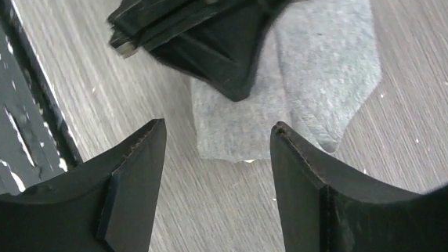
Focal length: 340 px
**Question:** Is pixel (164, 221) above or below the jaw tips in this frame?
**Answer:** below

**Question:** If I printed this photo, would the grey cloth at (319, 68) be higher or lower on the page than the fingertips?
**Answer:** higher

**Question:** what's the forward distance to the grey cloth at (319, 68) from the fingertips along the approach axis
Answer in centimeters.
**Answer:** 8.6cm

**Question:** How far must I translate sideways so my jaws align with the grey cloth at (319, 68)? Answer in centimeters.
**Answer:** right: 7.5cm

